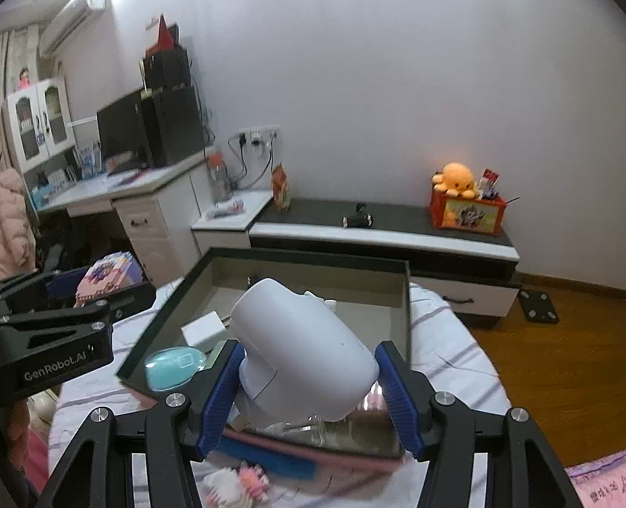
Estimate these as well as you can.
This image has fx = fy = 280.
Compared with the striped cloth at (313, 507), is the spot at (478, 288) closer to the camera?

no

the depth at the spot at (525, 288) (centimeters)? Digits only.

126.3

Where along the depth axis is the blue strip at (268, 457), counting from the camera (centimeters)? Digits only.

17.8

